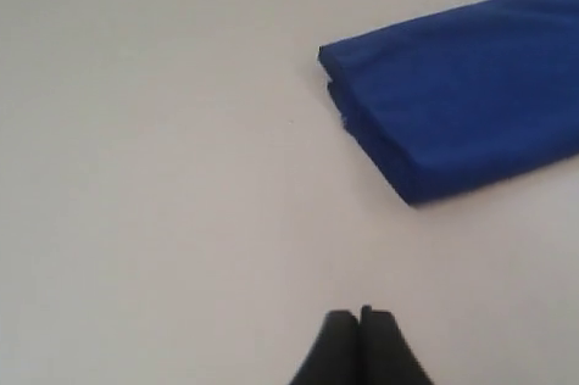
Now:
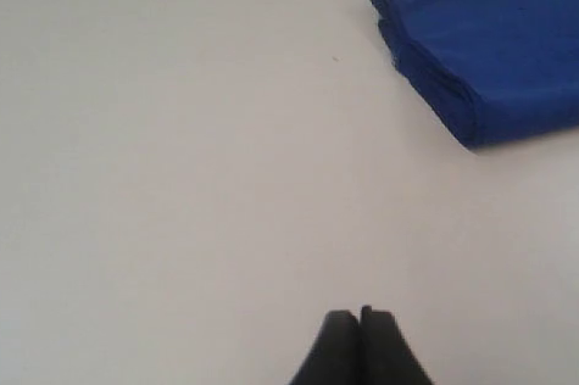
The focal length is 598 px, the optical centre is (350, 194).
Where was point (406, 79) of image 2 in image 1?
[354, 139]
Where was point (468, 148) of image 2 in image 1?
[410, 205]
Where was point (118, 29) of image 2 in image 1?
[90, 100]
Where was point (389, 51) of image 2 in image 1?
[338, 112]
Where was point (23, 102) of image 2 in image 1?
[9, 180]
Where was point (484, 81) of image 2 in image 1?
[420, 143]
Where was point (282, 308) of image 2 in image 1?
[258, 363]
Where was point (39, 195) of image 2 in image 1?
[35, 271]
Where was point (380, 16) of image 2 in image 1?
[330, 78]
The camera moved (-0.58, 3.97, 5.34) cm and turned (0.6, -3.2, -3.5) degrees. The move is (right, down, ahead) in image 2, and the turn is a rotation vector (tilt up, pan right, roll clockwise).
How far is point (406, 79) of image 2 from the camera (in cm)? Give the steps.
In image 1: (354, 139)
Lens distortion: small
Without the rotation = (354, 139) rotated by (-0.6, 3.2, 3.5) degrees = (391, 147)
Disparity in y = 147 - 79 = 68 px
Pixels from centre = 147 - 194 = -47 px
Depth = (focal length * move down - pixels from centre * move ahead) / disparity = (598 * 3.97 - (-47) * 5.34) / 68 = (2374.06 - (-250.98)) / 68 = 2625.04 / 68 = 38.6 cm
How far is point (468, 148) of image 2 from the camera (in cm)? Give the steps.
In image 1: (410, 205)
Lens distortion: small
Without the rotation = (410, 205) rotated by (-0.6, 3.2, 3.5) degrees = (443, 216)
Disparity in y = 216 - 148 = 68 px
Pixels from centre = 216 - 194 = 22 px
Depth = (focal length * move down - pixels from centre * move ahead) / disparity = (598 * 3.97 - 22 * 5.34) / 68 = (2374.06 - 117.48) / 68 = 2256.58 / 68 = 33.2 cm
